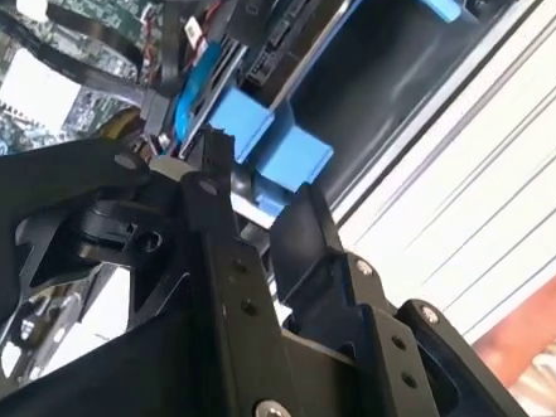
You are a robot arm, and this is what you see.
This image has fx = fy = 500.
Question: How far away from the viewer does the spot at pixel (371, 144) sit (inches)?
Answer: Depth: 8.7 in.

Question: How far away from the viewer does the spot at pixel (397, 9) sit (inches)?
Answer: Depth: 10.5 in.

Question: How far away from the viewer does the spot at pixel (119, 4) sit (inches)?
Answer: Depth: 11.7 in.

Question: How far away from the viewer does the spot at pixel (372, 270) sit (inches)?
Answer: Depth: 4.7 in.

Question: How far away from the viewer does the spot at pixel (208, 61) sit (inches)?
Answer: Depth: 9.6 in.

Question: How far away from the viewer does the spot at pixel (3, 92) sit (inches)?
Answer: Depth: 12.3 in.

